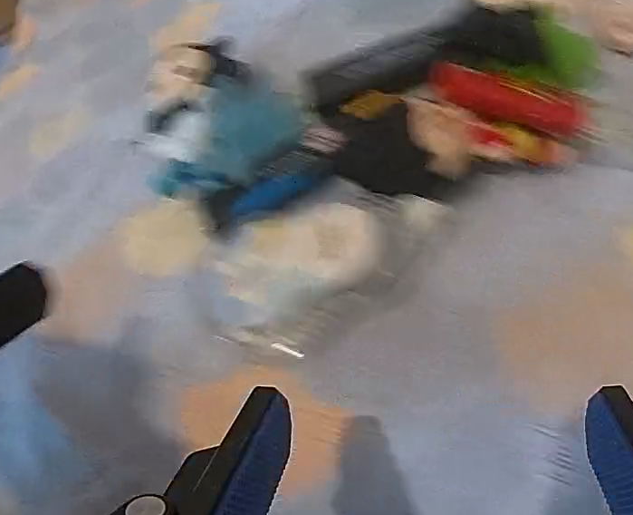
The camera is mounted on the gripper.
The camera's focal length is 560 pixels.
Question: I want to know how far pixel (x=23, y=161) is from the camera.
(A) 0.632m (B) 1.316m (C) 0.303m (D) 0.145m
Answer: C

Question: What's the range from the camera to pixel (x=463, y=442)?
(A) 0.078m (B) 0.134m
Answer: B

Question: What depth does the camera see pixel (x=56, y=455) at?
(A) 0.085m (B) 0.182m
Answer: B

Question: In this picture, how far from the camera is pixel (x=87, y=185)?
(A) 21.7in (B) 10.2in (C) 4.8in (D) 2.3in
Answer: B

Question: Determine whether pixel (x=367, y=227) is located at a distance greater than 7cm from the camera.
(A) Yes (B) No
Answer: A

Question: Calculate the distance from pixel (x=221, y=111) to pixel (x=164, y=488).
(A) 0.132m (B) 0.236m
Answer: A

